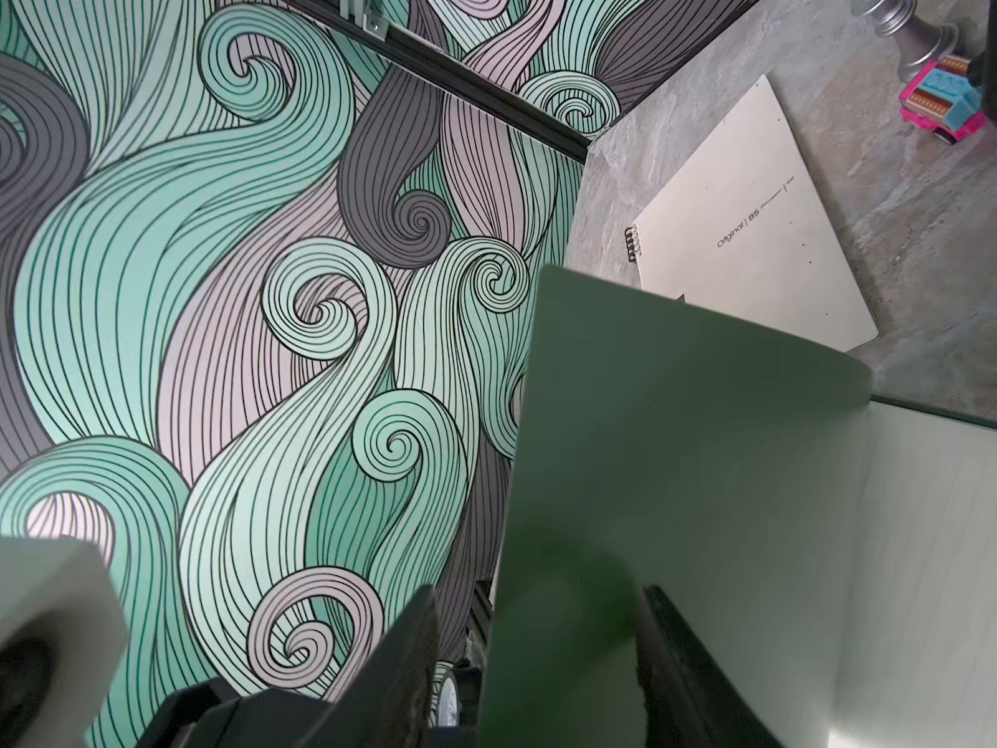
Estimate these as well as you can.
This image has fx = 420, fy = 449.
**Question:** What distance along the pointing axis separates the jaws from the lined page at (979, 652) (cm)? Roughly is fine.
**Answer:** 5 cm along the approach axis.

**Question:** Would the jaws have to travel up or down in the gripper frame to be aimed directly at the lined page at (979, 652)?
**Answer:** It's down in the gripper's frame.

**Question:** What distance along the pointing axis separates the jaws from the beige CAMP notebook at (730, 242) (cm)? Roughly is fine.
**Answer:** 32 cm along the approach axis.

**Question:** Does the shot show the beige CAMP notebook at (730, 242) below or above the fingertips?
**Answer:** The beige CAMP notebook at (730, 242) appears above the fingertips in the shot.

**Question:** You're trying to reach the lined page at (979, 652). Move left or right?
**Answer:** I'd say right.

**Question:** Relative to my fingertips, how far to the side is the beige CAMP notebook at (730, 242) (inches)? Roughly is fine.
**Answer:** That's 7 in right.

